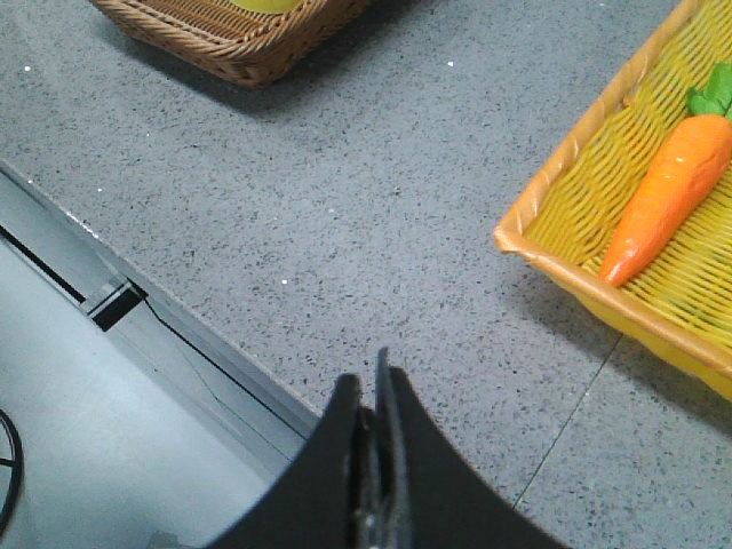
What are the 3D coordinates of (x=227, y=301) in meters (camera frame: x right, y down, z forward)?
(-0.083, 0.025, 0.344)

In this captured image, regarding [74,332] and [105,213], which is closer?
[105,213]

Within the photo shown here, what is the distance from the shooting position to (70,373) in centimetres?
128.1

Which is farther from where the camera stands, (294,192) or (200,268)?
(294,192)

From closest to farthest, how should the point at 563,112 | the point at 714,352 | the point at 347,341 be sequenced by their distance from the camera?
the point at 714,352
the point at 347,341
the point at 563,112

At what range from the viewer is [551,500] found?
0.268m

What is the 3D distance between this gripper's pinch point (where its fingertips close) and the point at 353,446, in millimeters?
32

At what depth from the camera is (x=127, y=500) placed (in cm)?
110.9

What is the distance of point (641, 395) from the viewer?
29.5 centimetres

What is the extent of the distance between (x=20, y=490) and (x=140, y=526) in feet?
0.902

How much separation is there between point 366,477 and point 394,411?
0.037ft

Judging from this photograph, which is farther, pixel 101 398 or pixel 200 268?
pixel 101 398

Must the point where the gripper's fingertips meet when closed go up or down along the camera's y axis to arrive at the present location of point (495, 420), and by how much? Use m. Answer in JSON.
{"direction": "down", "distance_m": 0.050}

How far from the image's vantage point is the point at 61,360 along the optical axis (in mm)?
1302

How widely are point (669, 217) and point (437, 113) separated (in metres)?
0.184

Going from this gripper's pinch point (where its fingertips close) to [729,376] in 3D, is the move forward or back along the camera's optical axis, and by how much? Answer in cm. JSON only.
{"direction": "forward", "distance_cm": 11.5}

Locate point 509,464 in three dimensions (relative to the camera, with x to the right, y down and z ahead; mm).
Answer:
(72, 100, 279)

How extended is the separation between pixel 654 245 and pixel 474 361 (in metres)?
0.119

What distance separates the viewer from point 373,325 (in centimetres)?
32.8

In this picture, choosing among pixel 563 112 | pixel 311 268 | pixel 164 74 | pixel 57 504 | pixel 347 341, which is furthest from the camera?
pixel 57 504

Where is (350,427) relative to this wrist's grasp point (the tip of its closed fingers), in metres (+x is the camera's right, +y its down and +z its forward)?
(-0.005, -0.006, -0.027)

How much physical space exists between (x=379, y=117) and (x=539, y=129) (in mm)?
119

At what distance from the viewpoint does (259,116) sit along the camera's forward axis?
0.442 meters

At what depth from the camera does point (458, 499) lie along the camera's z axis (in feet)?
0.231

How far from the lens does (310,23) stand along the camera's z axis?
1.366ft

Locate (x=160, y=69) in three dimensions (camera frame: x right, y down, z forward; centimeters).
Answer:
(-17.2, -16.4, 48.4)

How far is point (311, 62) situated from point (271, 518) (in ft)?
1.495
